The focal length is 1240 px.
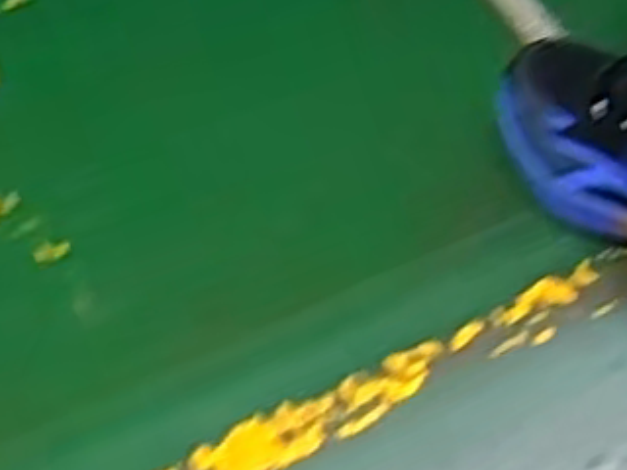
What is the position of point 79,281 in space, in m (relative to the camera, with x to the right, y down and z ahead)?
(-0.129, 0.028, 0.750)

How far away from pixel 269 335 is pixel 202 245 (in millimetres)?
74

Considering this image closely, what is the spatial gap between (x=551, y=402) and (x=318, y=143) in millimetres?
249

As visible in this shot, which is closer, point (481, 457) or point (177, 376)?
point (481, 457)

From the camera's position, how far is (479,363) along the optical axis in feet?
2.17

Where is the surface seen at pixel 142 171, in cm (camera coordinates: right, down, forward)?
(-10.1, -3.7, 80.0)

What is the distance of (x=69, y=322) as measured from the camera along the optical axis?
733 millimetres

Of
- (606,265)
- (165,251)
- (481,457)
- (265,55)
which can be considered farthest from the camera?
(265,55)

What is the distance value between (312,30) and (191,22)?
0.268 ft

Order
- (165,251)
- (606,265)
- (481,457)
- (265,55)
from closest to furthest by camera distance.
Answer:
(481,457)
(606,265)
(165,251)
(265,55)

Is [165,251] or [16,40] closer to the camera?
[165,251]

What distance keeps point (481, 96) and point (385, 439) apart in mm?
257

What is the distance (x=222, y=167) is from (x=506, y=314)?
0.708 ft

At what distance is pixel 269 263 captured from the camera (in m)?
0.74

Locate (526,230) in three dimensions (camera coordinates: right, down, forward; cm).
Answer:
(12.3, -0.3, 71.7)

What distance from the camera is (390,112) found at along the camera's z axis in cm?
80.4

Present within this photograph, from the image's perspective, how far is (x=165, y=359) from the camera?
71.6 cm

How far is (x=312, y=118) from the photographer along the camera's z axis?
81.6cm

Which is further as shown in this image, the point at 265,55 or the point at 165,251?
the point at 265,55

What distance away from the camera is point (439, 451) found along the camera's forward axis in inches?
24.50

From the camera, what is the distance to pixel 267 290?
28.90 inches

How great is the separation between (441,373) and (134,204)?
23.0 centimetres

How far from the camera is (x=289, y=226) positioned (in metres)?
0.76
